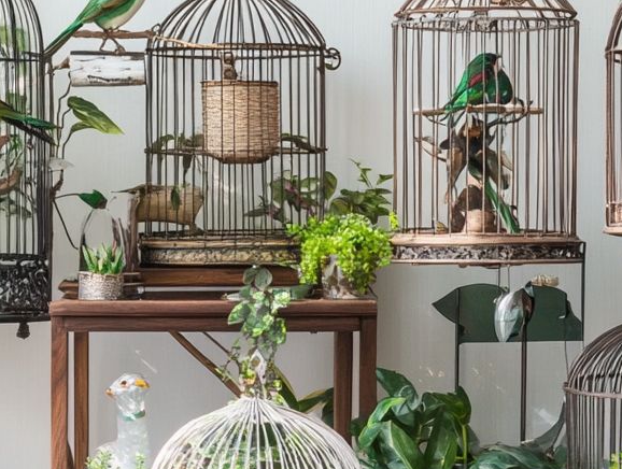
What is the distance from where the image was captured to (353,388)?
4.29 meters

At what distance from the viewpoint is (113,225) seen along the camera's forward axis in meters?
3.93

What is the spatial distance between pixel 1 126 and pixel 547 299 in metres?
1.71

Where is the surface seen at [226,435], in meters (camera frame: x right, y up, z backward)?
(-0.21, -0.50, -3.42)

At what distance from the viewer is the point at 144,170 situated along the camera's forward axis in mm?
4294

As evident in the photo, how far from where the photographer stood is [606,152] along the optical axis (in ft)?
13.1

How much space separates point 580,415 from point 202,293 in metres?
1.18

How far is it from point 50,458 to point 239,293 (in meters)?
1.09

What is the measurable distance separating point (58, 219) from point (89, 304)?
0.71 meters

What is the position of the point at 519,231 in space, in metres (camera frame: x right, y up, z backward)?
(0.57, 0.01, -3.83)

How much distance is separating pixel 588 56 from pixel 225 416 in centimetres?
178

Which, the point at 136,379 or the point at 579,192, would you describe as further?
the point at 579,192

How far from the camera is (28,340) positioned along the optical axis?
170 inches

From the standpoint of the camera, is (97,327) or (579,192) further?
(579,192)

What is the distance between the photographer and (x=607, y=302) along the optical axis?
4.41 meters

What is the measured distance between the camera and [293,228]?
3.92m

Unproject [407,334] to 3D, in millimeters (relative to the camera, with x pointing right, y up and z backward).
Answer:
(302, -313, -4374)

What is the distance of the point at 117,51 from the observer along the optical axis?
4.01 m

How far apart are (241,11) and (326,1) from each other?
10.5 inches

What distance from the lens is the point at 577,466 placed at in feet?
12.3
